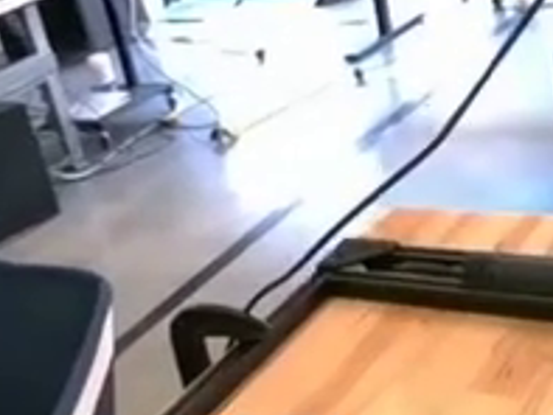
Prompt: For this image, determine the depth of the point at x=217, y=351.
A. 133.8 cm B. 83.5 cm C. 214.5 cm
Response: B

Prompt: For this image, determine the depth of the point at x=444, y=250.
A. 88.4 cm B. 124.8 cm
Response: A

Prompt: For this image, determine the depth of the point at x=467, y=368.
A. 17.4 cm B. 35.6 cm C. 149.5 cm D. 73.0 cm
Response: D

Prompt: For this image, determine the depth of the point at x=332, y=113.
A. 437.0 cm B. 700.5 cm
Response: A

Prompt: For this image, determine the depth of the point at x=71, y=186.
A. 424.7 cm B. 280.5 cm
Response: A

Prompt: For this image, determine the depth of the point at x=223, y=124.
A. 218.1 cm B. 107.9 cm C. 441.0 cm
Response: C

